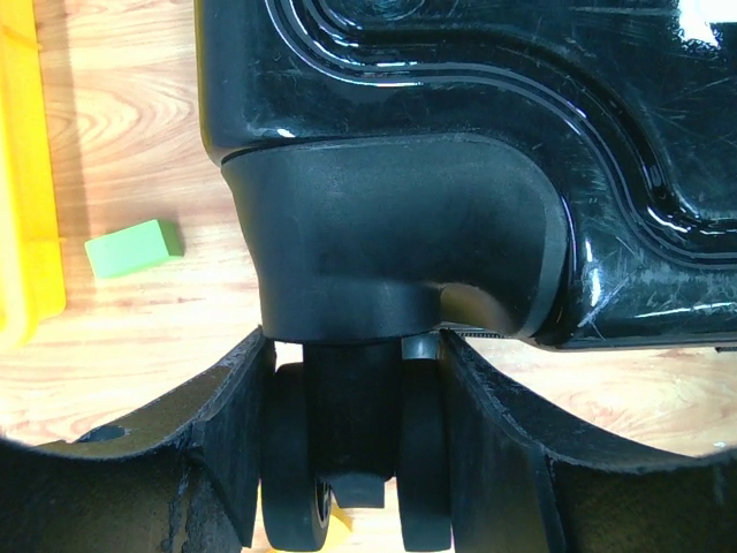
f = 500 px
Operator: Of point (525, 305) and point (169, 51), which has the smaller depth?
Robot: Point (525, 305)
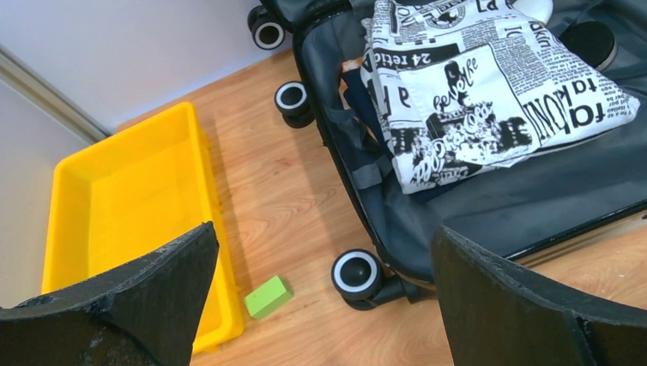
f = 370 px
Operator: Of point (347, 88) and point (499, 272), which has the smaller depth?
Robot: Point (499, 272)
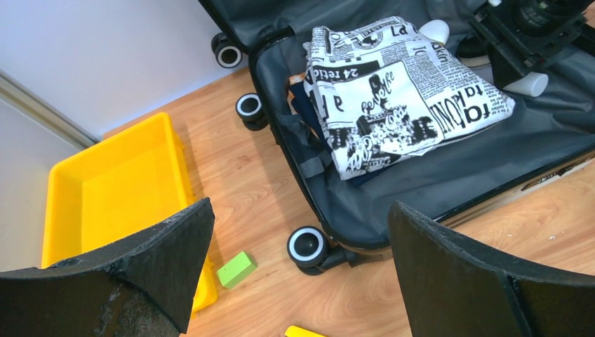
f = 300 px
Operator: Of point (394, 217) and point (355, 118), which has the smaller depth?
Robot: Point (394, 217)
